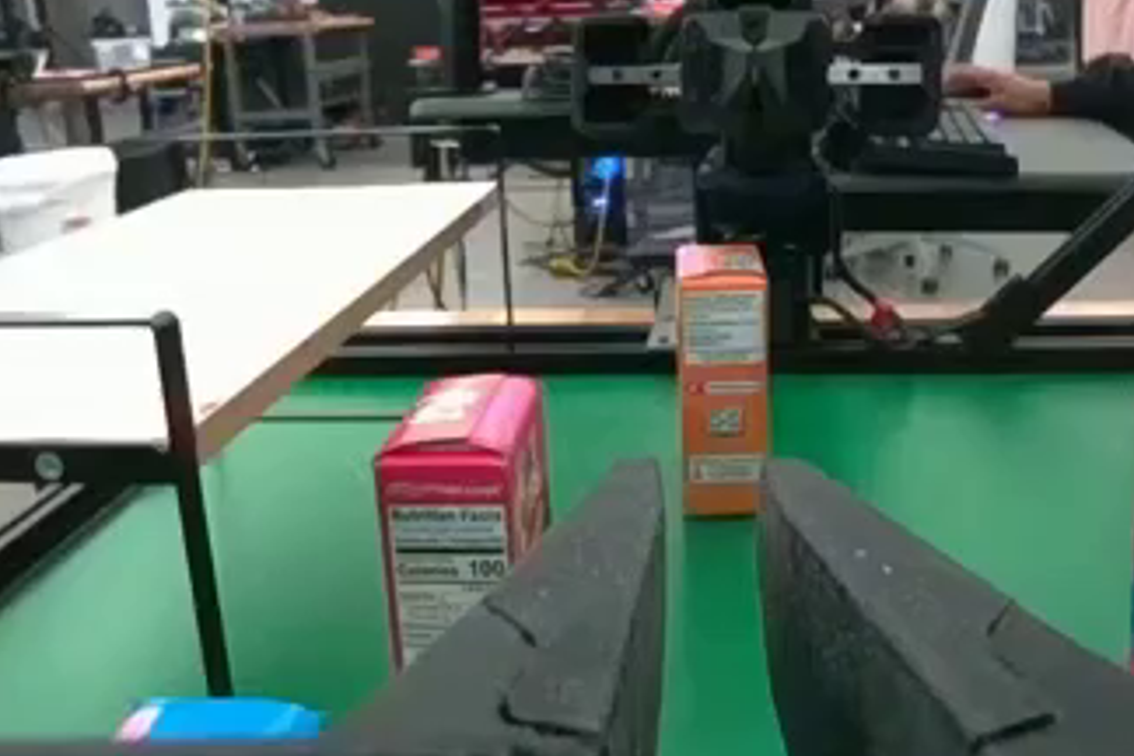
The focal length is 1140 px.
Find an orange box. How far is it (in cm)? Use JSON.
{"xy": [719, 267], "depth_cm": 53.9}
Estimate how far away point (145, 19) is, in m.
4.848
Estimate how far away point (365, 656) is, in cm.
45.2
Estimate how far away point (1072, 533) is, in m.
0.527
